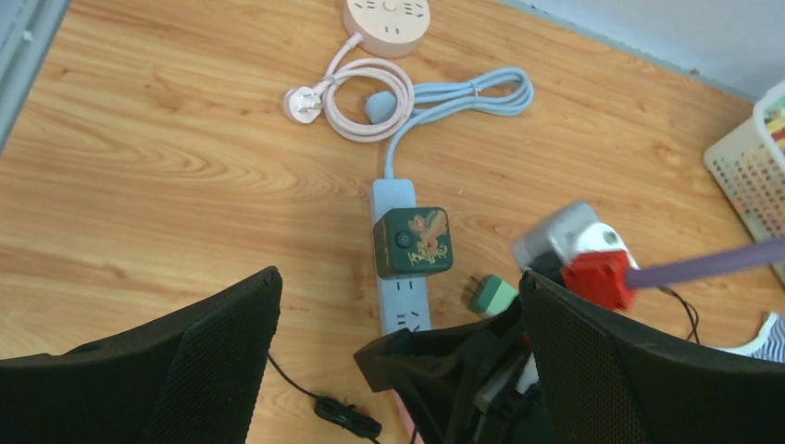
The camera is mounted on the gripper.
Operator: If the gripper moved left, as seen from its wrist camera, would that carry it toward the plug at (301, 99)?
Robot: yes
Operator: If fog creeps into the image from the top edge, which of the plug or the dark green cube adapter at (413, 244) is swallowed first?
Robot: the plug
